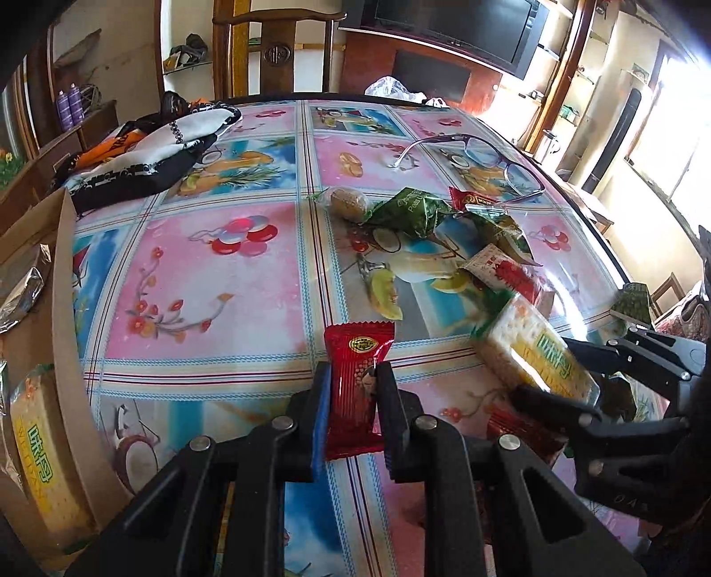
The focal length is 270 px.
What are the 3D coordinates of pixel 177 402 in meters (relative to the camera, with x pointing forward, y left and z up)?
(0.107, 0.087, -0.051)

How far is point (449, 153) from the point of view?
12.16 inches

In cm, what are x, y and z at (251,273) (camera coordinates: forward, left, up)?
(15.7, 6.2, 1.5)

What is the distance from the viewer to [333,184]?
221mm

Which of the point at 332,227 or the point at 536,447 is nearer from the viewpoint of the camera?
the point at 536,447

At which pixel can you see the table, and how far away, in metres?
(200,266), 0.155 metres

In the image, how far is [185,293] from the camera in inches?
5.61

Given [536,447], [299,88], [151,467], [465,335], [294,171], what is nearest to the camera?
[151,467]

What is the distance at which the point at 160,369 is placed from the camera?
115 mm

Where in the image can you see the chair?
[276, 48]

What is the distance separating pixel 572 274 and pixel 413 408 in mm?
234

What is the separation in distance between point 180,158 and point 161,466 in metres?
0.268

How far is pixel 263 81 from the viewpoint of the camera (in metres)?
0.685

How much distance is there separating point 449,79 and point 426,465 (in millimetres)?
1868

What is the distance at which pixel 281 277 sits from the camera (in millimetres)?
158

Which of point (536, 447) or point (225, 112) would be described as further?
point (225, 112)

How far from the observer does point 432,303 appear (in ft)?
0.535

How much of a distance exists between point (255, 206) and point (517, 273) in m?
0.201

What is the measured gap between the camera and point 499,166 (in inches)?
11.92
